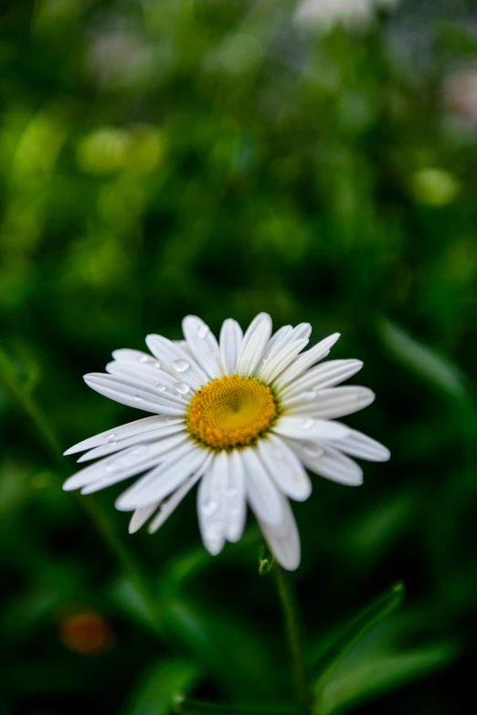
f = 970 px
A gripper closing on the pollen disc needs an opening of about 2 cm.
The bigger of the two, the white petal @ (124, 464) or the white daisy, is the white daisy.
